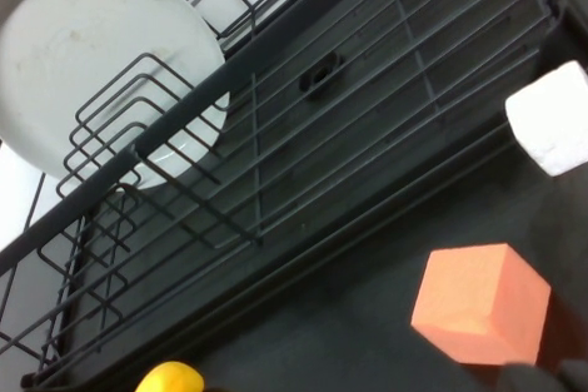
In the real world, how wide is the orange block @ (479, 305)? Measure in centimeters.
5.4 centimeters.
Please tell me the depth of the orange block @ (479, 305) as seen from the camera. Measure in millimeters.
311 millimeters.
